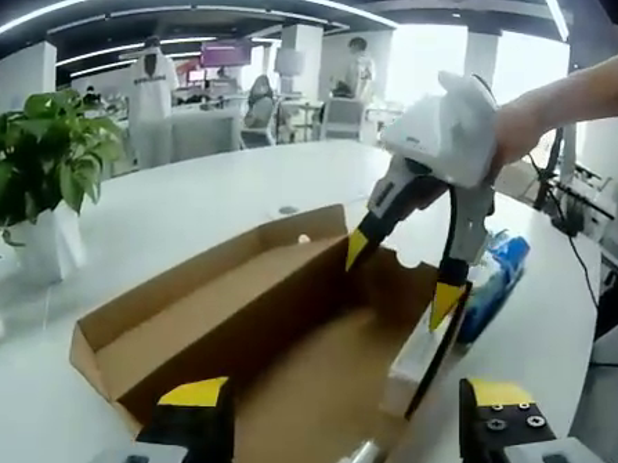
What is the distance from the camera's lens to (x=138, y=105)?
2.02m

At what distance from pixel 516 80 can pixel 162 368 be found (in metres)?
5.22

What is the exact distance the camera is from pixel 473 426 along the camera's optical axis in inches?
2.49

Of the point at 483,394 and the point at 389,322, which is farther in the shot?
the point at 389,322

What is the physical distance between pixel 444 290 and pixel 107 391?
266mm

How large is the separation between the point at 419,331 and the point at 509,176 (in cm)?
232.8

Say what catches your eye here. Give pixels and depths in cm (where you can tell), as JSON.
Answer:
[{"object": "open cardboard shoe box", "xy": [161, 331], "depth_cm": 23.9}, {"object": "potted plant", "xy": [29, 172]}, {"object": "white table", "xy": [8, 405]}, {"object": "white carton", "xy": [414, 351], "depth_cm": 21.5}]

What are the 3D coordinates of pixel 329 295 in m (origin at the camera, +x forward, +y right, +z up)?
(0.328, 0.023, -0.072)

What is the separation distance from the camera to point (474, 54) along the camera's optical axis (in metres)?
3.71

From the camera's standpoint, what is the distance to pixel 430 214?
0.62 meters

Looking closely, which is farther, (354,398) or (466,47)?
(466,47)

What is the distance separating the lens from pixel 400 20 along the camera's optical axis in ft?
14.38

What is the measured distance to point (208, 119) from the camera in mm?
1060

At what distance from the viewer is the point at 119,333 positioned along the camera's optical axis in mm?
262

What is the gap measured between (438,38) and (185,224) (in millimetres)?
5599

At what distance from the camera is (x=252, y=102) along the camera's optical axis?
2683mm

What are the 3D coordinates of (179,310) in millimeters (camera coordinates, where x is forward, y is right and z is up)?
(284, -141, -80)

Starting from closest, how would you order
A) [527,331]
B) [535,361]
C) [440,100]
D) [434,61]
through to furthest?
[440,100] < [535,361] < [527,331] < [434,61]
